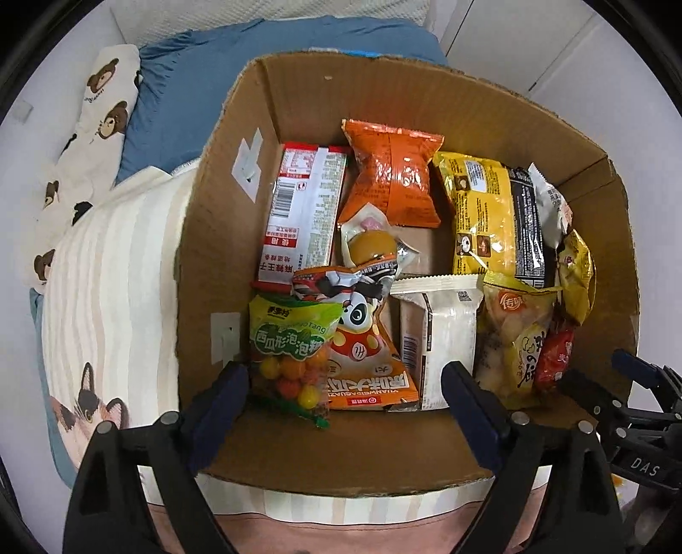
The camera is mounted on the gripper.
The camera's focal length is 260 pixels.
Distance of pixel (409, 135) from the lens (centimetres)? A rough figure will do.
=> 16 centimetres.
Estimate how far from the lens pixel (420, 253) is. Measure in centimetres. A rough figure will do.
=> 19 centimetres.
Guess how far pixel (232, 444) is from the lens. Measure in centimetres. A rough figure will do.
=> 11 centimetres.
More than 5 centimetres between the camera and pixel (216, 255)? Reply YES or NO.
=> YES.
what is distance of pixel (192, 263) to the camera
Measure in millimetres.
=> 96 millimetres.
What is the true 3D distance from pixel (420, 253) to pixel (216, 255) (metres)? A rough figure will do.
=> 0.14 metres.
